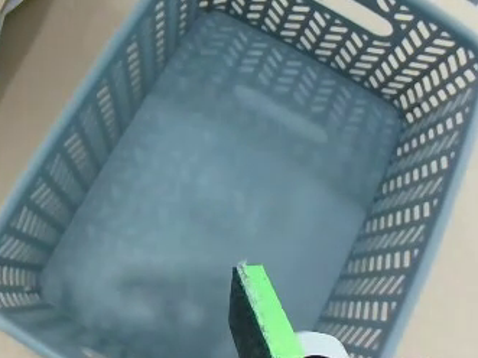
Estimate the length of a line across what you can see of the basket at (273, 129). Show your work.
Actual size ≈ 22.3 cm
Edge pixels: (79, 89), (421, 286)
Apparent size = √((421 − 79)² + (286 − 89)²) = 395 px
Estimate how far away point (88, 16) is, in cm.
43.7
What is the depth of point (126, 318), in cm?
37.3
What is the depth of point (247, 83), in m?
0.428
